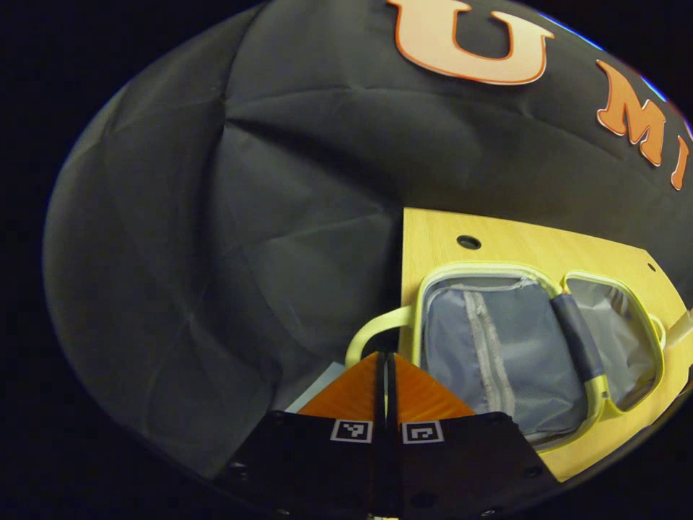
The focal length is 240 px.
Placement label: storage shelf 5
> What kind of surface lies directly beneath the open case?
It rests on a light, yellowish wood-look board with holes in it.
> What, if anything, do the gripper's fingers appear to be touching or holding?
The fingers are closed beside the handle of the open case, and it is unclear whether they are touching it.
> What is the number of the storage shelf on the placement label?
Shelf 5
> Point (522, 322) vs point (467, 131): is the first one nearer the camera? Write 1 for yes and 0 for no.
1
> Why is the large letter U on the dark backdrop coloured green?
The letter U is not green; it is a pale peach colour with an orange edge.
